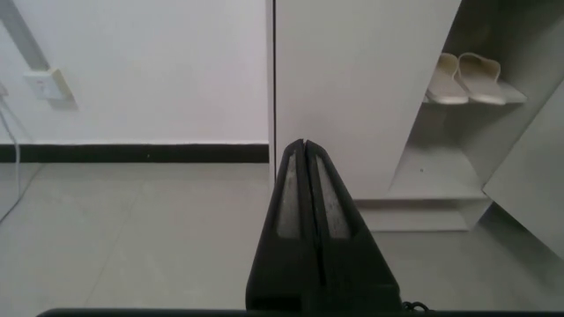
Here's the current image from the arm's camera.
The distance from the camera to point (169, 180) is 0.86 meters.
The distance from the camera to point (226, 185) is 0.85 meters.
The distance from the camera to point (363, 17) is 0.39 meters.
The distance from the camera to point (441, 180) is 0.69 meters.
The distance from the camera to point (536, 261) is 0.70 meters.
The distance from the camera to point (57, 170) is 0.89 meters.
